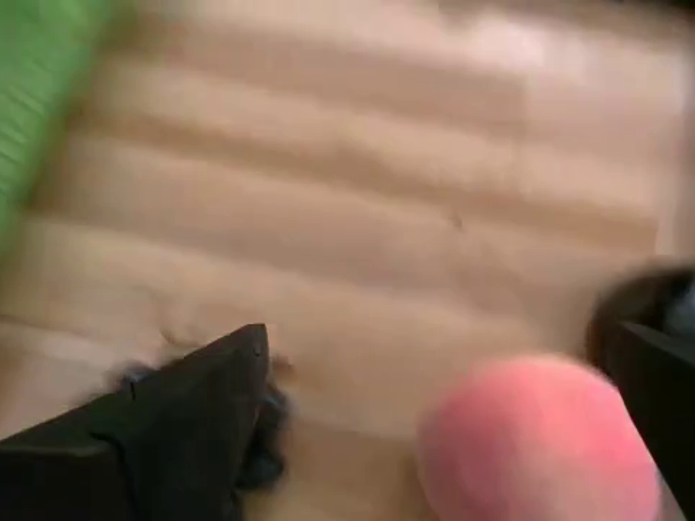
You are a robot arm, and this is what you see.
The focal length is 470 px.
The camera sees the grapes @ column 265, row 433 at a depth of 0.199 m.
The spot at pixel column 243, row 285 appears at a camera distance of 0.215 m.
The straight-line distance between the grapes @ column 265, row 433 and the spot at pixel column 144, row 429 is 0.143 m.
Along the camera's viewing axis, the spot at pixel column 151, row 126 is 0.238 m out.
The image puts the spot at pixel column 556, row 278 at a depth of 0.207 m.
Measured from the camera, the farther of the spot at pixel column 312, row 395 and the spot at pixel column 144, row 429 is the spot at pixel column 312, row 395.
